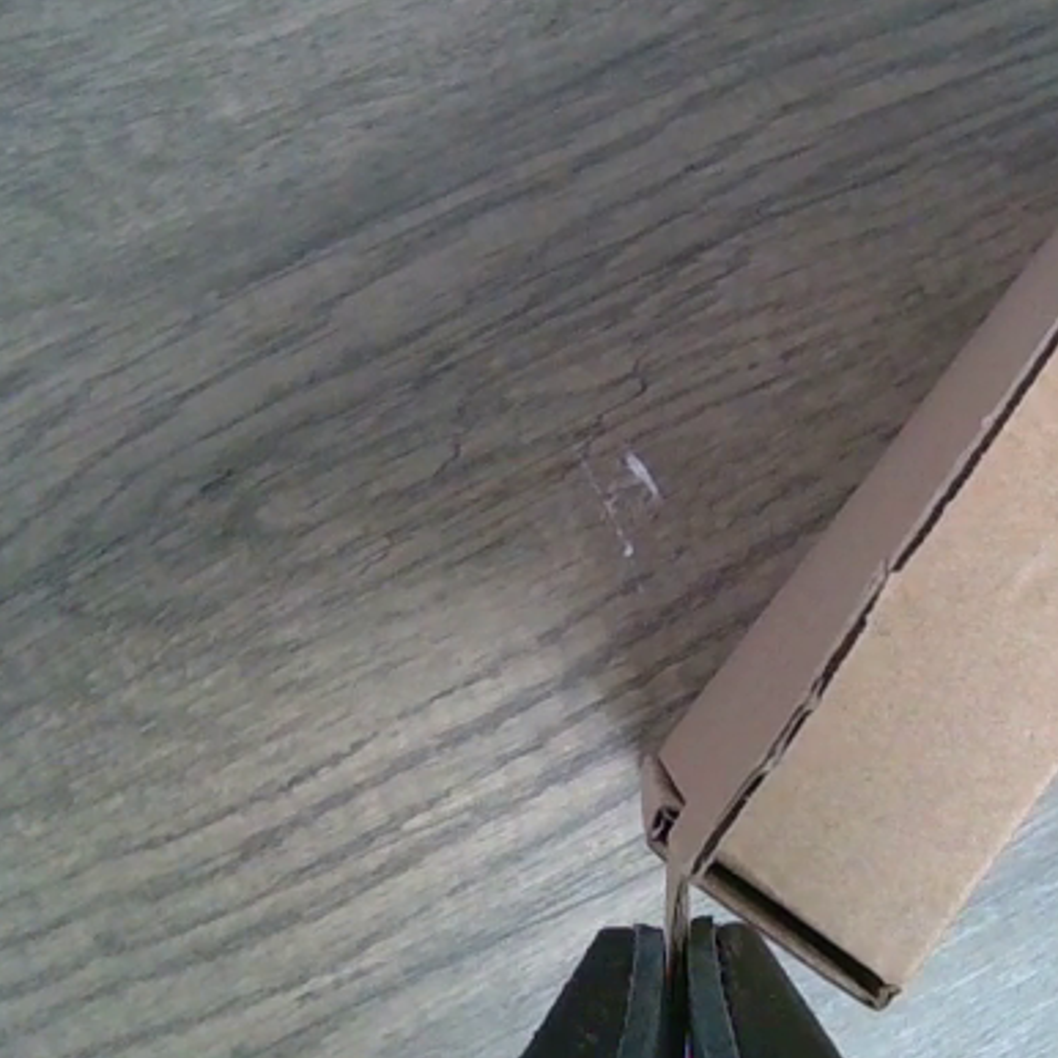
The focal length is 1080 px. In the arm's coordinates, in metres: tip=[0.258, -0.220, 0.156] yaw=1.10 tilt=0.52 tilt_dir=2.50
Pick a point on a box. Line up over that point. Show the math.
Box: at (908, 697)
Spot straight below the gripper: (615, 803)
Gap right in the picture ≈ 0.025 m
Gap up in the picture ≈ 0.025 m
Picture right, in the arm's axes = (cos(yaw), sin(yaw)) = (cos(1.10), sin(1.10)) = (0.454, 0.891)
Picture up, in the arm's axes = (-sin(yaw), cos(yaw)) = (-0.891, 0.454)
Move = gap right · picture right + gap up · picture up = 0.025 · (0.454, 0.891) + 0.025 · (-0.891, 0.454) = (-0.011, 0.034) m
Goal = tip + move = (0.258, -0.220) + (-0.011, 0.034) = (0.247, -0.186) m
Length of the move = √((-0.011)² + 0.034²) = 0.036 m
Lined up to begin with (within 0.02 m)? 0.036 ≥ 0.02, so no
